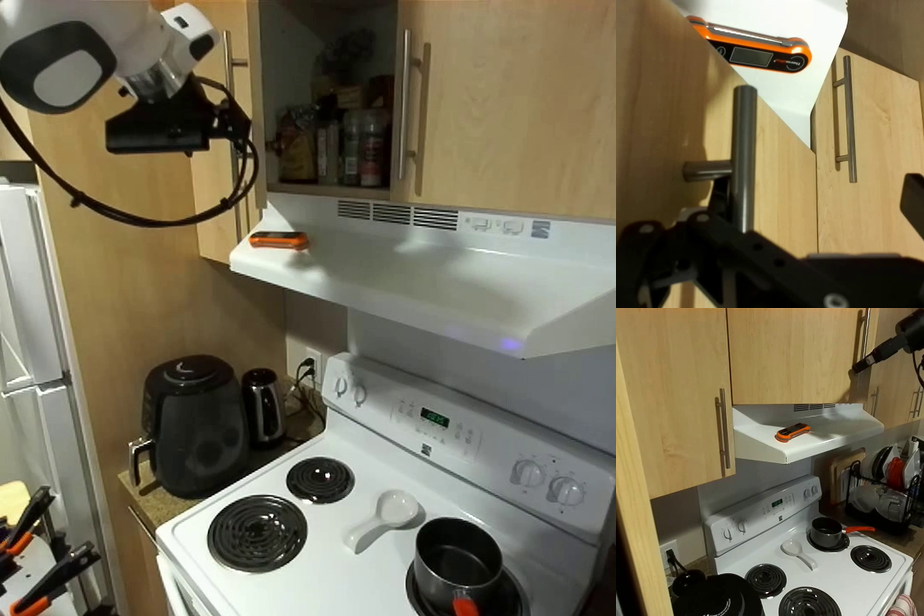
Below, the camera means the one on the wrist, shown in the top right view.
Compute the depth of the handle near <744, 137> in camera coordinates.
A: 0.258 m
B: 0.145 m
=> B: 0.145 m
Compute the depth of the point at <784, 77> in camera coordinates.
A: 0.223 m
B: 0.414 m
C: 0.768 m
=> B: 0.414 m
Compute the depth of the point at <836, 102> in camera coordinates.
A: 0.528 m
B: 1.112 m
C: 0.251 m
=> A: 0.528 m
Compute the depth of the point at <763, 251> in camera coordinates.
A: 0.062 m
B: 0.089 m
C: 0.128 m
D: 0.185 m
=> B: 0.089 m
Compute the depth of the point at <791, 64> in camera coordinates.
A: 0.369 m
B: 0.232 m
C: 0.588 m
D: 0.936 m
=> A: 0.369 m
